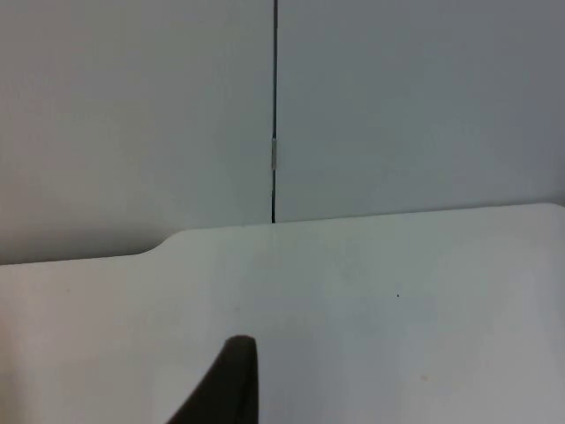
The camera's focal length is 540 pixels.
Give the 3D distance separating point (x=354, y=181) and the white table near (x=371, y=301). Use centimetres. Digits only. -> 13.6
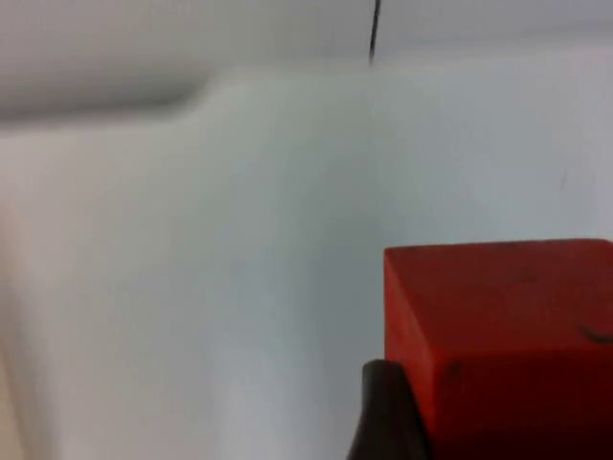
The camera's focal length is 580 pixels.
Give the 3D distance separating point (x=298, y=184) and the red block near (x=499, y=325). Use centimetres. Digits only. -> 35.9
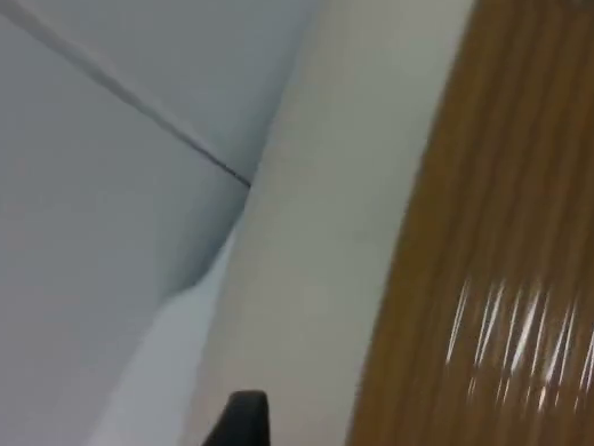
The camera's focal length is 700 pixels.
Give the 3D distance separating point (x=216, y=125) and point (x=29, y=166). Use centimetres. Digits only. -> 17.0
